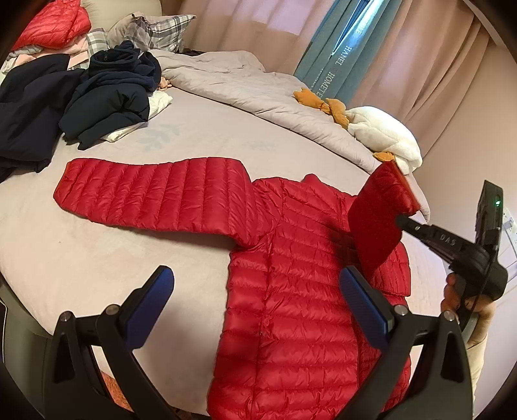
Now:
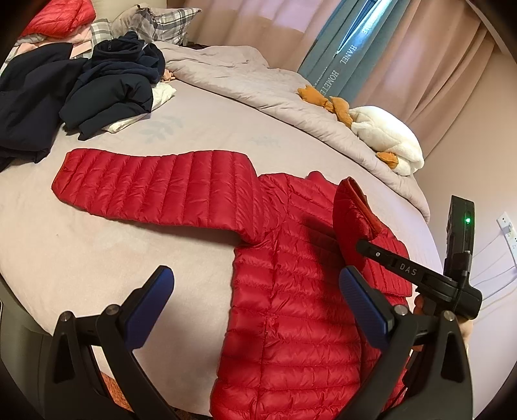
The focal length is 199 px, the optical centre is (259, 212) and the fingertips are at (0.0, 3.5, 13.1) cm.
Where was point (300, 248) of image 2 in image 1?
[294, 250]
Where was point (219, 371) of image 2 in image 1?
[215, 371]
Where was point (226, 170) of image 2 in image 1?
[220, 176]
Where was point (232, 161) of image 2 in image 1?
[225, 167]
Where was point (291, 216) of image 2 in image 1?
[285, 219]
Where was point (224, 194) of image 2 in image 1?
[217, 200]
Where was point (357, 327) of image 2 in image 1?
[354, 327]
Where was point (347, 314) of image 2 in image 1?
[342, 314]
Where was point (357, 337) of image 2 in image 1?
[353, 337]
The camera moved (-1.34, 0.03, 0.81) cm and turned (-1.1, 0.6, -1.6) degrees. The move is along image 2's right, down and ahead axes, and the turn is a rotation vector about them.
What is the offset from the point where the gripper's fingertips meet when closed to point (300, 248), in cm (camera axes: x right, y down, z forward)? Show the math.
Match in image 1: (294, 250)
Lens distortion: small
Without the rotation = (294, 250) rotated by (1.1, -0.6, 1.6) degrees = (291, 247)
Shift in x = 291 - 300 = -9 px, too small to triangulate
Depth ≈ 32.3 cm
Right of the camera ≈ 6.8 cm
Down from the camera ≈ 6.0 cm
From the fingertips = (right, down, depth) - fingertips = (6.8, 6.0, 32.3) - (0.0, 3.5, 13.1) = (6.8, 2.5, 19.2) cm
Between the fingers? no
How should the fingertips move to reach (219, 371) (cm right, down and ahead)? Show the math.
Match in image 1: (215, 371)
Lens distortion: too large to triangulate
Depth ≈ 17.3 cm
Right of the camera ≈ -4.6 cm
Down from the camera ≈ 18.5 cm
From the fingertips = (right, down, depth) - fingertips = (-4.6, 18.5, 17.3) - (0.0, 3.5, 13.1) = (-4.6, 15.0, 4.2) cm
Between the fingers? no
